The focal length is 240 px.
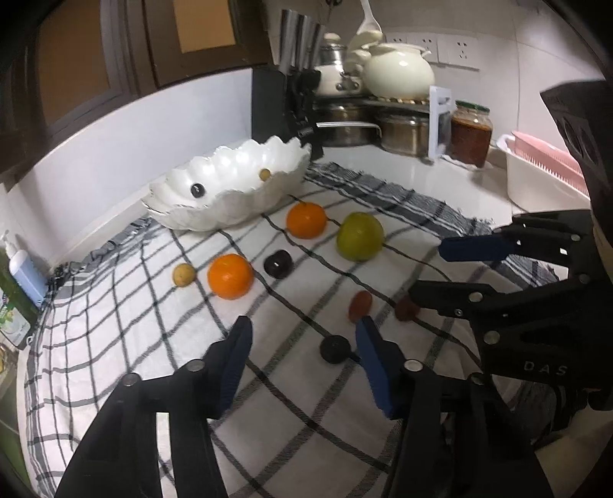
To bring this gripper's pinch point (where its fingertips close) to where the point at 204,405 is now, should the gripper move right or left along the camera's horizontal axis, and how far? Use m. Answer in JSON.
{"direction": "left", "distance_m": 0.031}

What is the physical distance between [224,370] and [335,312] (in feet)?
0.441

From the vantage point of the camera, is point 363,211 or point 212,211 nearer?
point 212,211

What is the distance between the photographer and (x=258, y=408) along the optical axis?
141 millimetres

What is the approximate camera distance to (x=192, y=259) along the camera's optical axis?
11.04 inches

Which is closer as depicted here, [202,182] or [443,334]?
[443,334]

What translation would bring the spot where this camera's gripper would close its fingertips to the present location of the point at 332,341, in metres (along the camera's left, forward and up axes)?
(-0.021, 0.032, -0.024)

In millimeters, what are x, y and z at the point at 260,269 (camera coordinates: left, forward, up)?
(46, 246, -9)

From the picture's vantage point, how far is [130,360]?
0.571ft

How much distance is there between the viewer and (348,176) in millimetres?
393

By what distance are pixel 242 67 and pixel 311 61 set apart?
0.282 m

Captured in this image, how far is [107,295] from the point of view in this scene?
252mm

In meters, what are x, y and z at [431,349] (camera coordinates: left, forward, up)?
(-0.098, 0.153, -0.068)

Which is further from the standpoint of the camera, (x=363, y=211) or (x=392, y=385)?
(x=363, y=211)

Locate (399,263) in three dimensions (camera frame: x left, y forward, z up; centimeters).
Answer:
(-9.7, 22.5, -0.3)

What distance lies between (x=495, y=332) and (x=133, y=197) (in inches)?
22.49

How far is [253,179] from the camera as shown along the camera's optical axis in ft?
1.384

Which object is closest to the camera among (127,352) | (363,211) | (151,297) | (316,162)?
(127,352)

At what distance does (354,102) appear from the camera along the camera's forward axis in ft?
1.414

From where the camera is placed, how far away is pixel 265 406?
0.141 meters

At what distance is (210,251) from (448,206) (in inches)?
12.82

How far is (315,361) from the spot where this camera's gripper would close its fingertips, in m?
0.053

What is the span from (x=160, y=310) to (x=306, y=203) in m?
0.206

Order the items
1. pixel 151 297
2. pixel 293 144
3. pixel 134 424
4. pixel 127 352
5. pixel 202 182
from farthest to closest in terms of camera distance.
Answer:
1. pixel 202 182
2. pixel 293 144
3. pixel 151 297
4. pixel 127 352
5. pixel 134 424

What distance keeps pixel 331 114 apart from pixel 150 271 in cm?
50.2

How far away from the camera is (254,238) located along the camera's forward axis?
29.0cm

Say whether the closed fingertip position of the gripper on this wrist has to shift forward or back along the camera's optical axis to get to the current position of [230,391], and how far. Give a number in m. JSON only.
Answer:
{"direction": "back", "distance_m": 0.058}
